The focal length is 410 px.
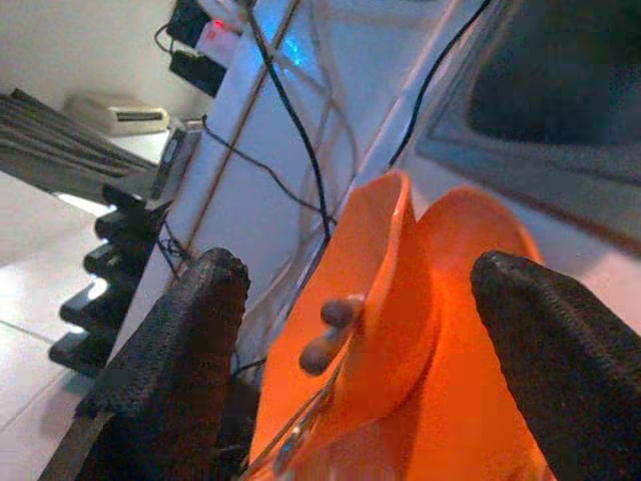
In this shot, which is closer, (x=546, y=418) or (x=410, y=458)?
(x=546, y=418)

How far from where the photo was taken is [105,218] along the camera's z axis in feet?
2.026

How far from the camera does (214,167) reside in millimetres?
510

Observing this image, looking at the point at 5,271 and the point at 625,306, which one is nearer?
the point at 625,306

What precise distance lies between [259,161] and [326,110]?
0.105m

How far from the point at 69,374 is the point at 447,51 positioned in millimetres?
850

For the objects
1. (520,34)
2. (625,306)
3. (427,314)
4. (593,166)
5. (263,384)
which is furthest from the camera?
(520,34)

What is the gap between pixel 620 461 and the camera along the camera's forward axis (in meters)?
0.059

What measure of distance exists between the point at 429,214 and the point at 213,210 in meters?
0.356

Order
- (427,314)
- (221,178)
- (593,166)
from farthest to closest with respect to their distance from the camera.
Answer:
(221,178), (427,314), (593,166)

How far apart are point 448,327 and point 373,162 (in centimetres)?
33.3

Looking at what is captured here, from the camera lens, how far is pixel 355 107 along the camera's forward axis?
495 mm

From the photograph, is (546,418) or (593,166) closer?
(546,418)

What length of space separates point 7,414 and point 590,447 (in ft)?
2.846

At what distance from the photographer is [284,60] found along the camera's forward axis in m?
0.475

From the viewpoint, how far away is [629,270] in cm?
13.4

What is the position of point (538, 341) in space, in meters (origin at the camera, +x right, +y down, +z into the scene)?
(0.041, 0.019, 0.076)

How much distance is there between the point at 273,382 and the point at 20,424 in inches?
24.20

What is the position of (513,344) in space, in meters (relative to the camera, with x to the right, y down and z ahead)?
(0.041, 0.022, 0.085)

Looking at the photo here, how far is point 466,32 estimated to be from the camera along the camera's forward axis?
44.5cm

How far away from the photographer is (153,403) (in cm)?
6.0

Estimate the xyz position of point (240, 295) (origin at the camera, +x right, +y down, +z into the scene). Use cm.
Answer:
(-1.9, 1.3, 9.6)

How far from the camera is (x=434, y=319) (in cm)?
21.3
